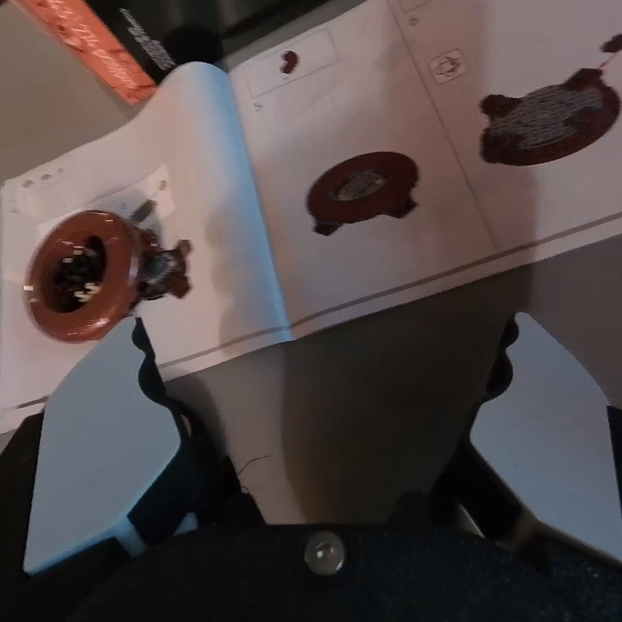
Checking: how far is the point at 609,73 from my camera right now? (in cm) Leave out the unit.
14.5
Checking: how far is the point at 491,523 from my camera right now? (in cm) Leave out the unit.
6.2
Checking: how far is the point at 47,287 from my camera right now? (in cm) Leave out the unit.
20.0
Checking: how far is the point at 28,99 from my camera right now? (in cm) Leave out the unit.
27.7
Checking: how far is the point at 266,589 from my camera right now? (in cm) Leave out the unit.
4.5
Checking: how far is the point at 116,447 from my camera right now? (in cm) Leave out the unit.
7.1
